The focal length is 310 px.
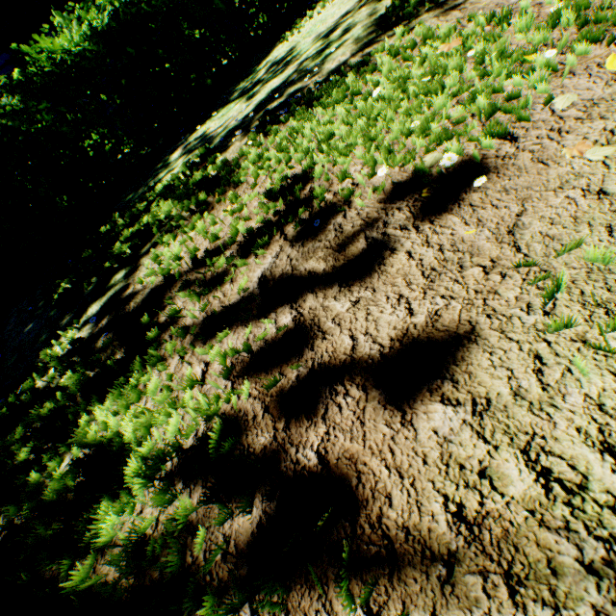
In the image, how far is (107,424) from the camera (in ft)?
6.45

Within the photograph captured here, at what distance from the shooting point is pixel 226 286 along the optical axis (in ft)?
7.58

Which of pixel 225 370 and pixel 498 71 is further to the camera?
pixel 498 71

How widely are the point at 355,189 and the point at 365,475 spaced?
1.76 m

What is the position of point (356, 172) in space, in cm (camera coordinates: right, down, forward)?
(35, -98, 222)

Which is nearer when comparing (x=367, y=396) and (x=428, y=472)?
(x=428, y=472)

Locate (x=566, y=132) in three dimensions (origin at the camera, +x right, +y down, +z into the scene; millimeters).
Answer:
(1202, -817, 1433)

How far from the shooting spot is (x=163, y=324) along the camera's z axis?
2.42 meters

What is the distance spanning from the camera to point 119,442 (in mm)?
1778

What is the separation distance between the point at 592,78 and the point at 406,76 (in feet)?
4.25

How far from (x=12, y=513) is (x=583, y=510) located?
9.12 feet

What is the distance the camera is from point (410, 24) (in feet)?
11.1

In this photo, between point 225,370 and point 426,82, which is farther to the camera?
point 426,82

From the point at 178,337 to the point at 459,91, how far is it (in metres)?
2.53

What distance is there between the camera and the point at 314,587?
103 centimetres

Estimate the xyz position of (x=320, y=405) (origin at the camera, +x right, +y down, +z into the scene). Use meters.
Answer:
(0.06, 0.44, 1.40)

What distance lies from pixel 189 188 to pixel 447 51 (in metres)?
2.83

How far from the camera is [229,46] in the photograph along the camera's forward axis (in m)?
7.81

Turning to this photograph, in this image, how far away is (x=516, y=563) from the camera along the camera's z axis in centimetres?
83

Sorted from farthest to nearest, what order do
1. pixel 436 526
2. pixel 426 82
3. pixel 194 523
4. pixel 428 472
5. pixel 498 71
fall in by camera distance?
pixel 426 82
pixel 498 71
pixel 194 523
pixel 428 472
pixel 436 526

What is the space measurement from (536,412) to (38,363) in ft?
13.3

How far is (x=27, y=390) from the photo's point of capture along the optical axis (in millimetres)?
2729

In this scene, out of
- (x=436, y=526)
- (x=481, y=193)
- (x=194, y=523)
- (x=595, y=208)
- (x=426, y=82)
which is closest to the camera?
(x=436, y=526)
